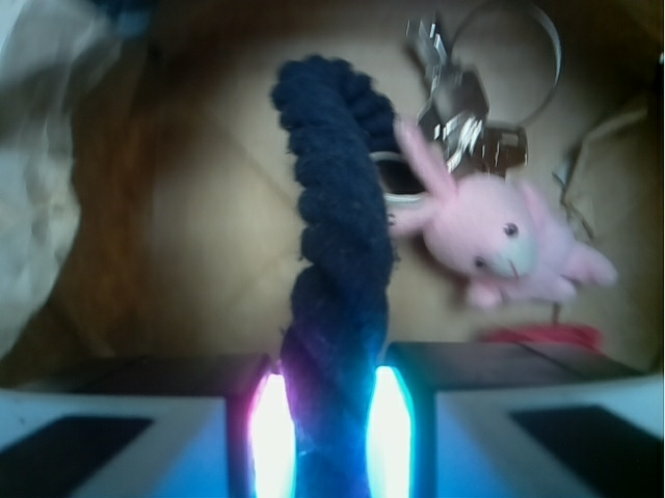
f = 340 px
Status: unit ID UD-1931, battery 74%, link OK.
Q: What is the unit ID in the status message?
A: UD-1931
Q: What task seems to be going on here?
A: The gripper seems to be picking up a piece of dark rope.
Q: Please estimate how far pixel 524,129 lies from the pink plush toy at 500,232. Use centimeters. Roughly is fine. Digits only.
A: 5
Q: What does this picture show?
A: A gripper's jaws are around a dark blue twisted rope, with a pink plush bunny and some metal keys lying behind it on a brown surface.
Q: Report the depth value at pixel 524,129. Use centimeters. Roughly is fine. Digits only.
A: 14
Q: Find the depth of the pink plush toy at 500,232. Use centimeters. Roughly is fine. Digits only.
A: 12
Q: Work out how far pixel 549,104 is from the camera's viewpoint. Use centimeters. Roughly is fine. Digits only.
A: 14
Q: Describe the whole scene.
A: A dark, thick twisted rope runs up the middle of the view, between two gripper jaws with bright pink and cyan glows. Behind it on a brown, cardboard-like surface are a pink plush bunny, a bunch of metal keys with a ring, and something red. Pale crumpled material is at the left, and the image is a little blurry.
